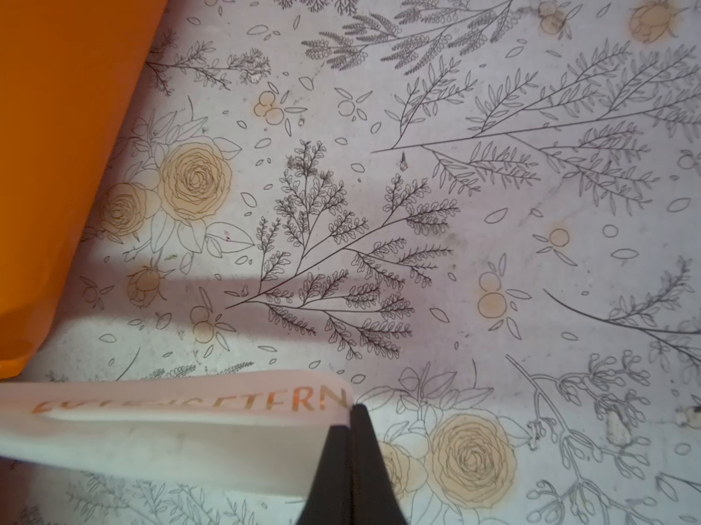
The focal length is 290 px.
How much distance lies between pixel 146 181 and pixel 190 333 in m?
0.077

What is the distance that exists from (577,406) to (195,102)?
229 mm

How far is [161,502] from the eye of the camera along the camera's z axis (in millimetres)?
145

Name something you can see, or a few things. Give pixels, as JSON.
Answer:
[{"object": "orange paper", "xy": [28, 136]}]

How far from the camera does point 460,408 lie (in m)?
0.135

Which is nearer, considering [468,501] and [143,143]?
[468,501]

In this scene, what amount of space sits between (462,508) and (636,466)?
76 millimetres

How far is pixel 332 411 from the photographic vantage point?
0.308 ft

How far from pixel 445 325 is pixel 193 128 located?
0.515 ft

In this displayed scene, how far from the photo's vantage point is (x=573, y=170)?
0.136 metres

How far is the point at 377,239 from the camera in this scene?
0.466ft

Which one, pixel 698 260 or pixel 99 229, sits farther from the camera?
pixel 99 229

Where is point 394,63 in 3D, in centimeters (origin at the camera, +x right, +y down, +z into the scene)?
(2.2, -9.4, 14.6)

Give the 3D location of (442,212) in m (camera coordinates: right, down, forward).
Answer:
(0.044, -0.022, 0.140)

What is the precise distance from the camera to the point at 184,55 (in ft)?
0.509

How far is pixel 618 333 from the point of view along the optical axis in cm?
13.1

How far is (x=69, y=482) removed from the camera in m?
0.149
